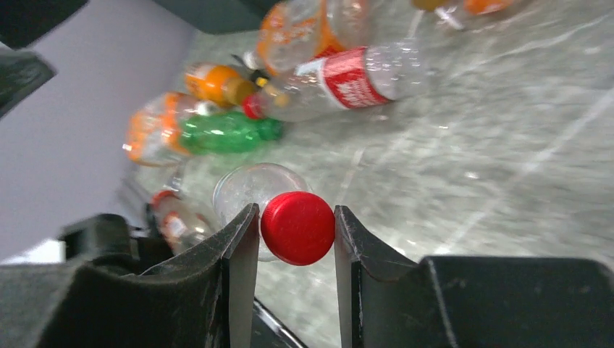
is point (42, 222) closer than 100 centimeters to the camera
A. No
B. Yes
B

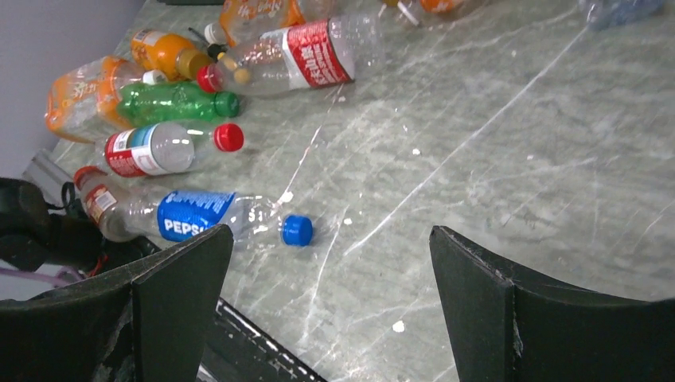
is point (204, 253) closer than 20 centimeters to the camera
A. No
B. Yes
B

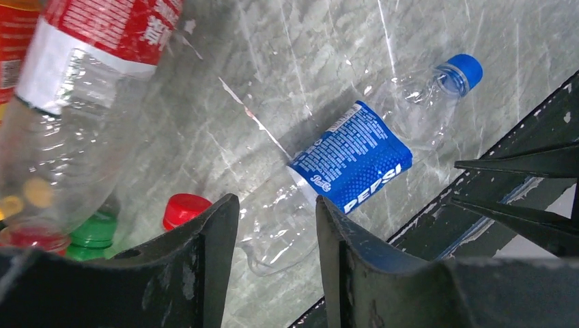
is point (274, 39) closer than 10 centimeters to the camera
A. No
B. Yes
A

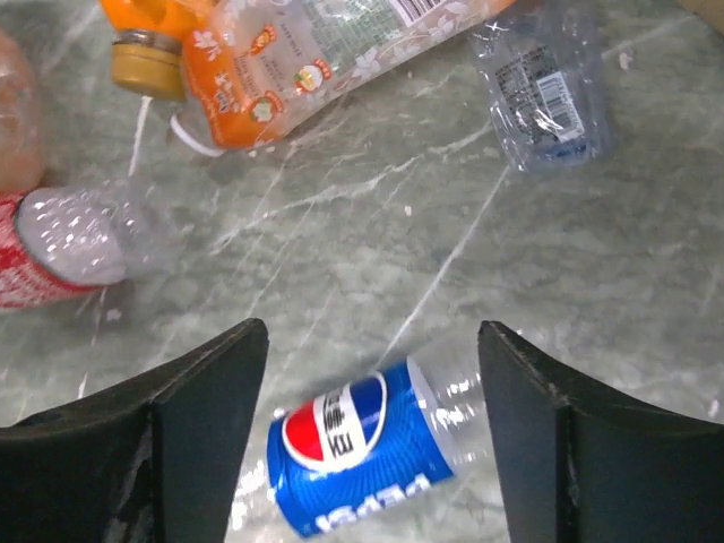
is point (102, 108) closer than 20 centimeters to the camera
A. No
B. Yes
A

